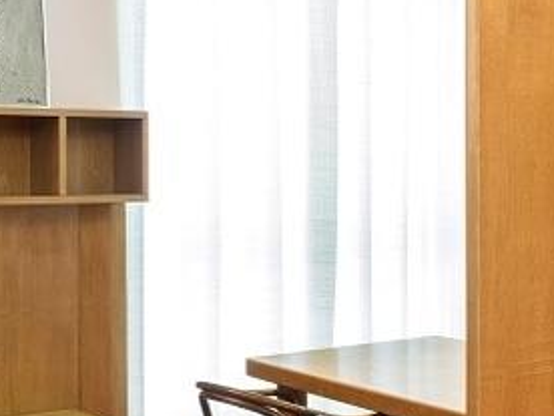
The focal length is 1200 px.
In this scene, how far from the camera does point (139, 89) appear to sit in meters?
5.25

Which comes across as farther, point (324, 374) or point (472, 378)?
point (324, 374)

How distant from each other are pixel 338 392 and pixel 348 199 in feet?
8.55

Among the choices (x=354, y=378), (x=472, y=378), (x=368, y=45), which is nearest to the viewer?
(x=472, y=378)

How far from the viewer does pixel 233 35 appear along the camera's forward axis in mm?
5479

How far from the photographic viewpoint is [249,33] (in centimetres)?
552

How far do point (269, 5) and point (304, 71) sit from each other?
0.36 meters

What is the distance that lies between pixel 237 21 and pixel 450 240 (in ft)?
5.65

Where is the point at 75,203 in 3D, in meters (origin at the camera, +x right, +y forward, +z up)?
(-0.82, 4.98, 0.02)

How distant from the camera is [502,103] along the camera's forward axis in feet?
7.02

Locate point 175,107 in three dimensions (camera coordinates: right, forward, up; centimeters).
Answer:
(-44, 536, 44)

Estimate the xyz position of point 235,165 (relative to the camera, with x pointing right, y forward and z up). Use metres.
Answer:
(-0.18, 5.51, 0.19)

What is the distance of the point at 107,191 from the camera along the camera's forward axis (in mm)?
5225

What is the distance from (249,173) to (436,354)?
6.21ft

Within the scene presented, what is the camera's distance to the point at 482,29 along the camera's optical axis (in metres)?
2.12

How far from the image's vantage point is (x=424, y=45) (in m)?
6.13

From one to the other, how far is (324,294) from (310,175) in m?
0.58

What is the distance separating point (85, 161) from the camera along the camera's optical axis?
5.18m

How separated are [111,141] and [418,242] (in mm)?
1794

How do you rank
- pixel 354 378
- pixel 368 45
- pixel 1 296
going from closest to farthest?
pixel 354 378
pixel 1 296
pixel 368 45

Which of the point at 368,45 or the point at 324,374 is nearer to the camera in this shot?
the point at 324,374

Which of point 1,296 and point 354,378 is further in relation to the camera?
point 1,296

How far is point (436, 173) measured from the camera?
624 centimetres
